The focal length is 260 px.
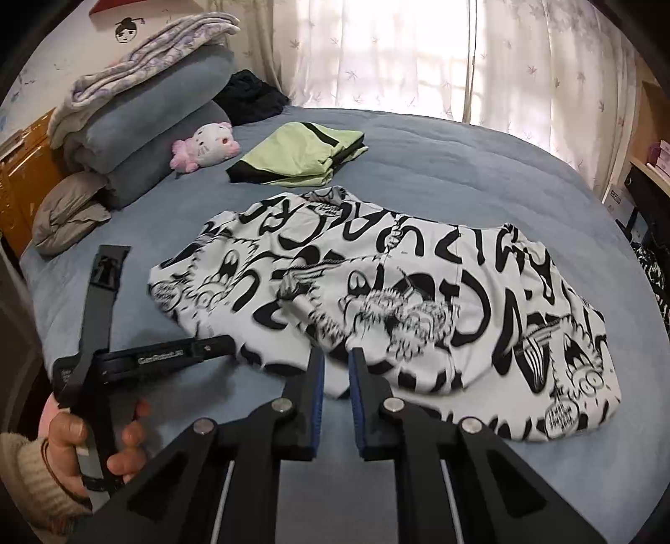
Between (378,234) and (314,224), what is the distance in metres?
0.108

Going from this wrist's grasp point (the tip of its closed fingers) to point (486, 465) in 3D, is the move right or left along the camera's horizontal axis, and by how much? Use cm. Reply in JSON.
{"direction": "right", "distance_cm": 3.9}

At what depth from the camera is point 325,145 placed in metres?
0.559

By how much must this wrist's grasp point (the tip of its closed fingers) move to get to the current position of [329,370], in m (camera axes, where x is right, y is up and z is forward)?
(-0.007, -0.036, 0.088)

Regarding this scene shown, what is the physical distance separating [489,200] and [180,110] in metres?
0.894

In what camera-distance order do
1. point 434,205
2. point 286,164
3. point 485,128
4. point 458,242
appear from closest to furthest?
point 458,242 < point 434,205 < point 286,164 < point 485,128

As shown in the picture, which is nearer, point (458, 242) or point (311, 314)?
point (311, 314)

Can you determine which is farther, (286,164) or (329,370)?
(286,164)

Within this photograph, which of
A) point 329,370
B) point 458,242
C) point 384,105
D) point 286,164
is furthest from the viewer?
point 384,105

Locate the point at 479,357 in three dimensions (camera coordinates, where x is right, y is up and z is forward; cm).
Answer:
(13.4, -6.4, 20.8)

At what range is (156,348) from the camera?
5.53 inches

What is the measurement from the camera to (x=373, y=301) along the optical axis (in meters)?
0.239

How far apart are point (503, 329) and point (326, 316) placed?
180 mm

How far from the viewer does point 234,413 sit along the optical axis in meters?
0.206

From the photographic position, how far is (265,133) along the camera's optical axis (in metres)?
0.810

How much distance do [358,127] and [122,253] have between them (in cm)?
86.9

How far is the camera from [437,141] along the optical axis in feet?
2.200

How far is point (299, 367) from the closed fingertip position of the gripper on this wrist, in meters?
0.103

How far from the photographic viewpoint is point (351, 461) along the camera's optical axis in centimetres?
17.7

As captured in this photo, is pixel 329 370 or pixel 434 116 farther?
pixel 434 116

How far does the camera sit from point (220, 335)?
8.79 inches

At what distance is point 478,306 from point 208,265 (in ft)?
1.098

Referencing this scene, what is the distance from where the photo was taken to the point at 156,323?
27.5cm

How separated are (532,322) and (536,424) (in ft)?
0.413

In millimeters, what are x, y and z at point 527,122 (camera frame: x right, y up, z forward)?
(893, 773, 753)

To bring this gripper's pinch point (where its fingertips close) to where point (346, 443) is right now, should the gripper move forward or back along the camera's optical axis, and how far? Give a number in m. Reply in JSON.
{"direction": "forward", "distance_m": 0.060}

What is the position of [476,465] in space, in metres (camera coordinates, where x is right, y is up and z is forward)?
(0.037, -0.046, 0.048)
